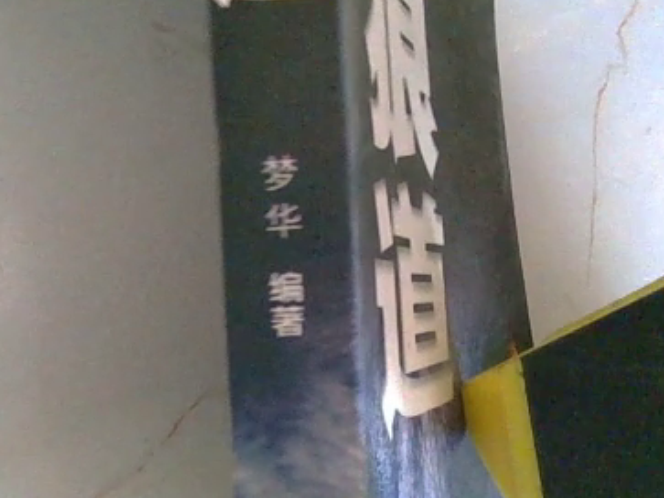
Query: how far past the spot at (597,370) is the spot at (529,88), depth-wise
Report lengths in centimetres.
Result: approximately 10.5 cm
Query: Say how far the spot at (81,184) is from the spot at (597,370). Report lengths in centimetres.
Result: approximately 11.0 cm
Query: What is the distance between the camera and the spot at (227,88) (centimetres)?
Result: approximately 6.9 cm
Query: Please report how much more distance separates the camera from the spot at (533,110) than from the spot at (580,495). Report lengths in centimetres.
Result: approximately 10.0 cm
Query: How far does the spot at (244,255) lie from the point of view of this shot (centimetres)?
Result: approximately 6.8 cm
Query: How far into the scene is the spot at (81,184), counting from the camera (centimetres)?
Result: approximately 15.5 cm
